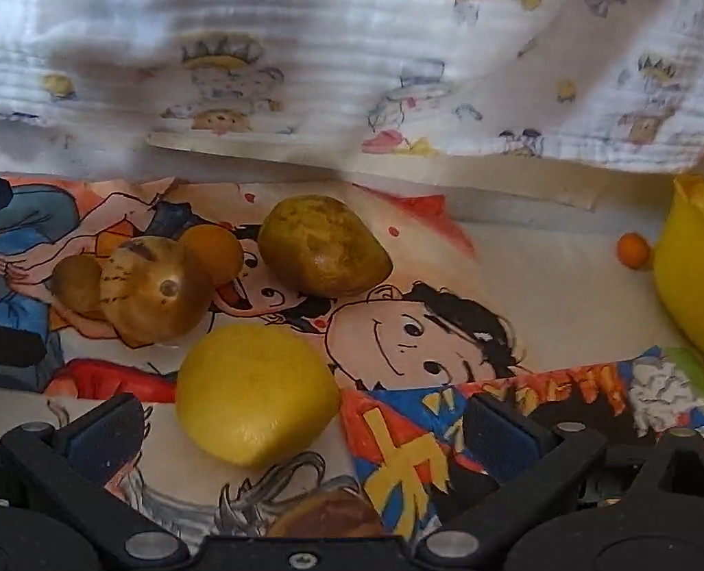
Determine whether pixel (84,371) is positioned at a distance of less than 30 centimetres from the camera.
yes
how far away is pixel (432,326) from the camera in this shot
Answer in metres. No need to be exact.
about 0.30 metres
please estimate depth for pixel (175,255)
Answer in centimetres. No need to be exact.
about 22 centimetres
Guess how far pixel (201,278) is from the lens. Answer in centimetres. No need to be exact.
about 23 centimetres
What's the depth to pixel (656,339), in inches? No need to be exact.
about 14 inches
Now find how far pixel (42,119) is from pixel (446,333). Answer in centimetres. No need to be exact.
about 25 centimetres
